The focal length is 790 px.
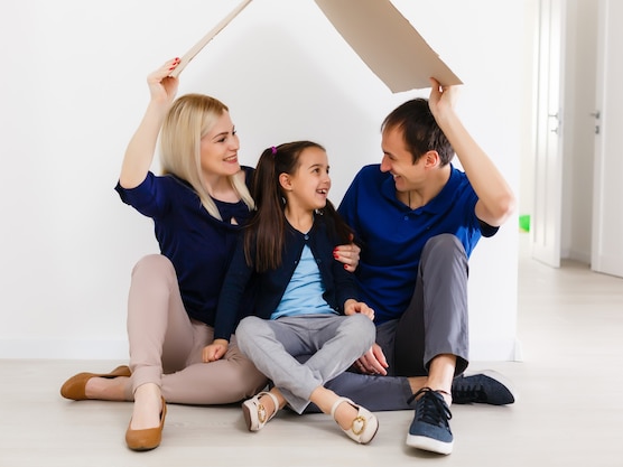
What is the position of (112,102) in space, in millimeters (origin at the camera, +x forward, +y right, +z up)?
(2329, -584, 385)

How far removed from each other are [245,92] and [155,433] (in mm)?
1115

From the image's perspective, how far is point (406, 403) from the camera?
184 centimetres

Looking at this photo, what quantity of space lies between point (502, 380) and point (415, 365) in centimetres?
23

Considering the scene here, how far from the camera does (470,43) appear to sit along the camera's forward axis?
2.30 metres

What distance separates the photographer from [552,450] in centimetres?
155

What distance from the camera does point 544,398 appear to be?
1.94 m

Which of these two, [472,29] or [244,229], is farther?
[472,29]

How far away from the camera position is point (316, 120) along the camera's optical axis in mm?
2320

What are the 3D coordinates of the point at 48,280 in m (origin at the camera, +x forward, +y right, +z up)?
(2.38, -0.79, -0.14)

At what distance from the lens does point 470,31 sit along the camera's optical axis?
2297 millimetres

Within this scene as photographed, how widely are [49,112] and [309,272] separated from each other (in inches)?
38.5

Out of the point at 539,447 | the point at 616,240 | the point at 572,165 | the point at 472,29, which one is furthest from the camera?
the point at 572,165

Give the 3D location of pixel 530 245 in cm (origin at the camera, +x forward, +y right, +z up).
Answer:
(553, 153, -9)

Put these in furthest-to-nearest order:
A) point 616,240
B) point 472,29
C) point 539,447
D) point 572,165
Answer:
point 572,165 > point 616,240 > point 472,29 > point 539,447

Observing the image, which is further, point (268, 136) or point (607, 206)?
point (607, 206)

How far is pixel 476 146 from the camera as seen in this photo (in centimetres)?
175

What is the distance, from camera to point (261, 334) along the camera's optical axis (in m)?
1.77

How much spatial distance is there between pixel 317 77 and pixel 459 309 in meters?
0.90

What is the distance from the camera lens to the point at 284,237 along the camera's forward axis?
1.93 m

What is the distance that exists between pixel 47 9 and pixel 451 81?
1.28 meters

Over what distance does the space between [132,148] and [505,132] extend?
1.12 metres

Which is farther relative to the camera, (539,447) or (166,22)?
(166,22)
